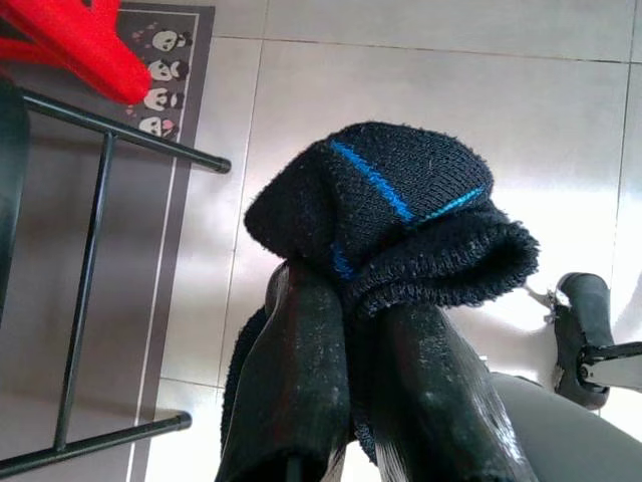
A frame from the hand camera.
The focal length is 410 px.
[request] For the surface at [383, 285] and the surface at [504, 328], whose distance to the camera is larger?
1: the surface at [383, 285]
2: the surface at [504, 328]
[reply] 2
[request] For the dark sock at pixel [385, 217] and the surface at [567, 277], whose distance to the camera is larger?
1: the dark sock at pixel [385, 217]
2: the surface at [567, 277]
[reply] 2
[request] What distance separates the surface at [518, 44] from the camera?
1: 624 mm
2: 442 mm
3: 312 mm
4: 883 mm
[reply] 1
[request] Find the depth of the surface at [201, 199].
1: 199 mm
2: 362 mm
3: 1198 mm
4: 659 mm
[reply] 4
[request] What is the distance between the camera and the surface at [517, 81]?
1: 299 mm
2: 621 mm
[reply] 2
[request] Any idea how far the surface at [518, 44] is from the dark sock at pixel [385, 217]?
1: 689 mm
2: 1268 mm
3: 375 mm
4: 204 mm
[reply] 1
